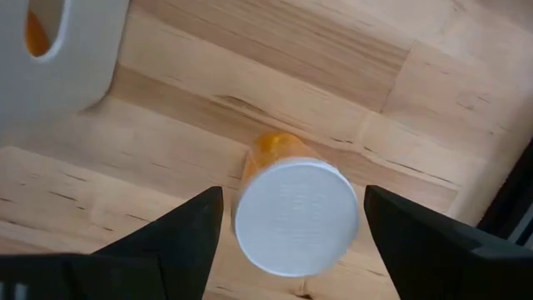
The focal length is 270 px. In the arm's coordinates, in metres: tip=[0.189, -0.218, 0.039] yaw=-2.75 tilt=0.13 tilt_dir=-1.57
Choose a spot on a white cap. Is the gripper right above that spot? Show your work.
White cap: pixel (296, 214)
Spot straight below the gripper: (297, 195)
Error right in the picture: about -0.002 m
Error up in the picture: about 0.000 m
Picture right, in the arm's axes = (cos(yaw), sin(yaw)) = (cos(-2.75), sin(-2.75)) = (-0.924, -0.382)
Picture up, in the arm's axes = (-sin(yaw), cos(yaw)) = (0.382, -0.924)
Move = error right * picture right + error up * picture up = -0.002 * (-0.924, -0.382) + 0.000 * (0.382, -0.924) = (0.002, 0.001) m
New position = tip + move = (0.189, -0.218) + (0.002, 0.001) = (0.191, -0.217) m
Length of the move = sqrt(0.002^2 + 0.001^2) = 0.002 m
Lined up (within 0.02 m)? 0.002 < 0.02, so yes
